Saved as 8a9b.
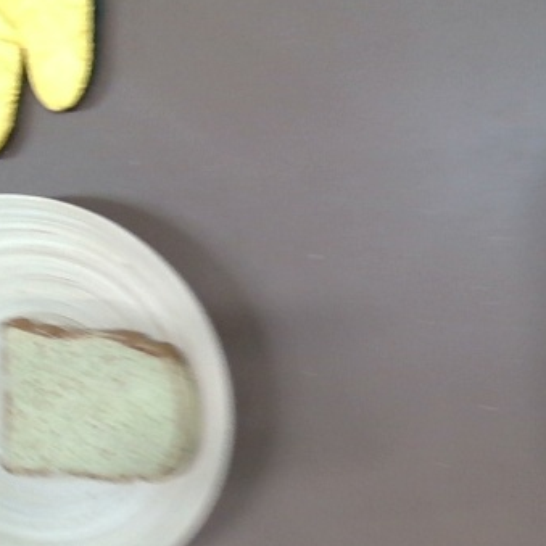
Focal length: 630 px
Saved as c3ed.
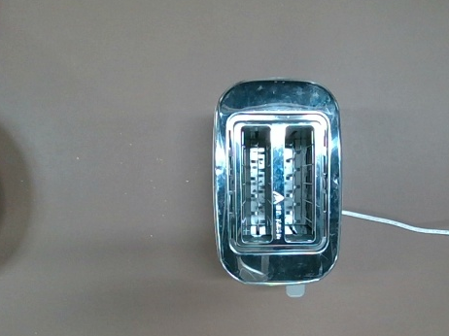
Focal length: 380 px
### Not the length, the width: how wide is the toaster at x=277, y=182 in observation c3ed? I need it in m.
0.155 m

